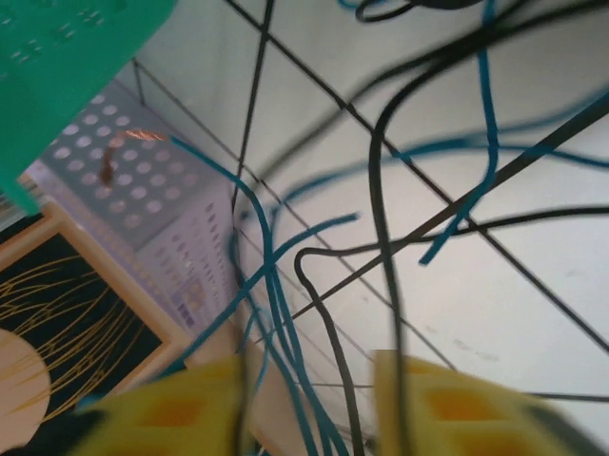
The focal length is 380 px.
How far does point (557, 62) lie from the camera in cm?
8.8

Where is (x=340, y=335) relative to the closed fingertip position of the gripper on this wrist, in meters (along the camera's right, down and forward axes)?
(0.029, 0.055, 0.232)

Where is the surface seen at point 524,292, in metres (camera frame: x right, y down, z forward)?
(0.085, 0.023, 0.143)

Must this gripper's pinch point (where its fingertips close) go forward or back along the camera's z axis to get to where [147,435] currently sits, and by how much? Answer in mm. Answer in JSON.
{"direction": "back", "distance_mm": 35}

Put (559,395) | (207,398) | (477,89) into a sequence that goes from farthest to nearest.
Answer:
(559,395)
(477,89)
(207,398)

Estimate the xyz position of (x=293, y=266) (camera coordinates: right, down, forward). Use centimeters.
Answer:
(-0.8, 2.7, 29.3)

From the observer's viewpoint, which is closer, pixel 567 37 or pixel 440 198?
pixel 567 37

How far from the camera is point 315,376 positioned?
510 mm

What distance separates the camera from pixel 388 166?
149mm

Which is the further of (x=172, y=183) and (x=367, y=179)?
(x=172, y=183)

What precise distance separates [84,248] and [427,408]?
829 mm

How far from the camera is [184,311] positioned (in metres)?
0.326

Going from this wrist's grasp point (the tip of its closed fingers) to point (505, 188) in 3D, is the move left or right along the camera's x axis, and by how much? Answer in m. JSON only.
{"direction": "right", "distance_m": 0.062}

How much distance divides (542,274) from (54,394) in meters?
0.791

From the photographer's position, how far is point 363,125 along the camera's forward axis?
14.4cm

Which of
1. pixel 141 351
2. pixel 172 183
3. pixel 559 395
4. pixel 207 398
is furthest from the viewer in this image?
pixel 141 351

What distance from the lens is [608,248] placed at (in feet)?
0.358

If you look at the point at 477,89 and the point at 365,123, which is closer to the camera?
the point at 477,89

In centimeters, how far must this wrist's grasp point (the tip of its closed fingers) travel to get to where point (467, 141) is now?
8.4

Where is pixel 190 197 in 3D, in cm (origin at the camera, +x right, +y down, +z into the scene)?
(-7.3, -2.3, 24.3)

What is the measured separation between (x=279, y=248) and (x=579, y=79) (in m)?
0.222

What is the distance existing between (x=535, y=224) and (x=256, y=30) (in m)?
0.125

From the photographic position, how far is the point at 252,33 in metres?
0.152

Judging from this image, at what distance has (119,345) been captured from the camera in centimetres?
70.8

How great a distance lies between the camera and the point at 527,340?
6.31 inches

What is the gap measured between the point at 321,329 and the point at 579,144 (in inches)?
11.19

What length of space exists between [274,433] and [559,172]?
747mm
